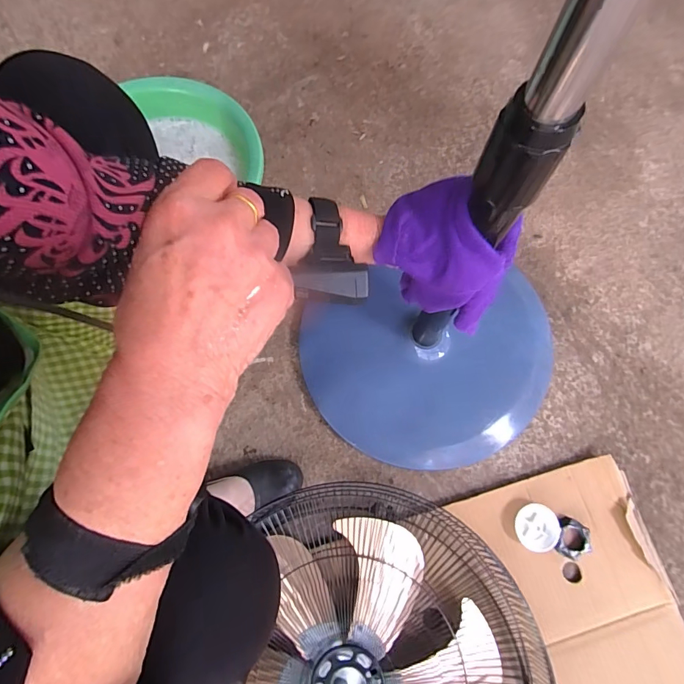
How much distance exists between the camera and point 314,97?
89.4cm

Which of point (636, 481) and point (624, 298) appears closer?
point (636, 481)

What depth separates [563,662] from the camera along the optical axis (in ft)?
1.832

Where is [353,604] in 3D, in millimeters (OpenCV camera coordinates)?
(16, 366, 555)

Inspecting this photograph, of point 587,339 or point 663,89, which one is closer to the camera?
point 587,339

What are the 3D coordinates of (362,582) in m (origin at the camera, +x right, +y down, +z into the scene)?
(0.029, 0.338, 0.559)

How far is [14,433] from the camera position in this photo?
243 millimetres

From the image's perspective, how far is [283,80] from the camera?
2.976 feet

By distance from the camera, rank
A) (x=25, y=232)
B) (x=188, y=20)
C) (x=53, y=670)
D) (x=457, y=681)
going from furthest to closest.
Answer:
1. (x=188, y=20)
2. (x=457, y=681)
3. (x=25, y=232)
4. (x=53, y=670)

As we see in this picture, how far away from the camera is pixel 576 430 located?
65.7 centimetres

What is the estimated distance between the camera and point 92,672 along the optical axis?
171 millimetres

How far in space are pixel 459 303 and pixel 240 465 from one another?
0.449 m

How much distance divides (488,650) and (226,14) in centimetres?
137.1

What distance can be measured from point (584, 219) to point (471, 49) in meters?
0.485

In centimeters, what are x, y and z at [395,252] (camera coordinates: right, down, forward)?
(4.6, -7.8, 34.6)

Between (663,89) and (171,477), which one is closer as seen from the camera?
(171,477)

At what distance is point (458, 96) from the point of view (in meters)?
0.873

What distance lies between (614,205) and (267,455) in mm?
810

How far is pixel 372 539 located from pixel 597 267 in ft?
2.070

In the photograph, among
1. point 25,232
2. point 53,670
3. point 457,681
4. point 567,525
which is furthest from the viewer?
point 567,525

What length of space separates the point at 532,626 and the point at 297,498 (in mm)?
345

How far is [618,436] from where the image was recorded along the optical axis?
653 mm

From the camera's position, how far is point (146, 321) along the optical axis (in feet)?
0.573
